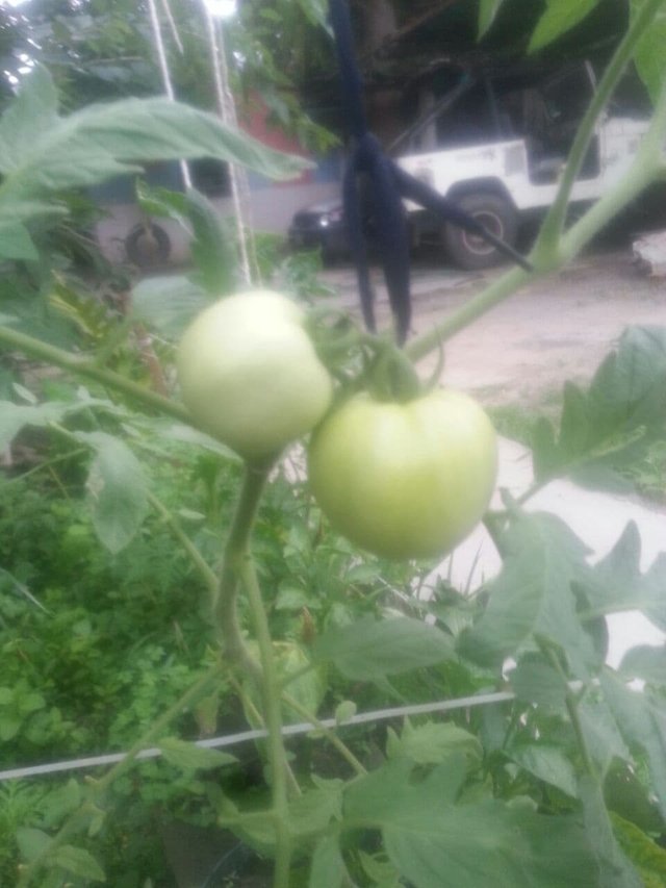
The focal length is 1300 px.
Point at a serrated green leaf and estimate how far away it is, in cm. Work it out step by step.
Pixel: (533, 595)
Opposite edges: (495, 666), (554, 516)
Apparent size = sqrt((554 - 495)^2 + (666 - 516)^2) = 161 px
Real size ≈ 5.4 cm
Distance = focal length * real size / apparent size = 1300 * 5.4 / 161 = 43.6 cm
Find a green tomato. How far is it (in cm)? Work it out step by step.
Pixel: (404, 473)
Opposite edges: (310, 483), (495, 462)
Apparent size = sqrt((495 - 310)^2 + (483 - 462)^2) = 186 px
Real size ≈ 5.7 cm
Distance = focal length * real size / apparent size = 1300 * 5.7 / 186 = 39.8 cm
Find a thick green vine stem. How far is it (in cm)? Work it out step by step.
Pixel: (264, 641)
Opposite edges: (246, 463), (286, 885)
Apparent size = sqrt((286 - 246)^2 + (885 - 463)^2) = 424 px
Real size ≈ 17.1 cm
Distance = focal length * real size / apparent size = 1300 * 17.1 / 424 = 52.4 cm
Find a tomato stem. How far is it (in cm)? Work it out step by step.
Pixel: (273, 724)
Opposite edges: (248, 552), (288, 886)
Apparent size = sqrt((288 - 248)^2 + (886 - 552)^2) = 336 px
Real size ≈ 13.7 cm
Distance = focal length * real size / apparent size = 1300 * 13.7 / 336 = 53.0 cm
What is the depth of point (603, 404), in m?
0.499
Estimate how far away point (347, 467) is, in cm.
39.3
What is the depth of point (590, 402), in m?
0.504
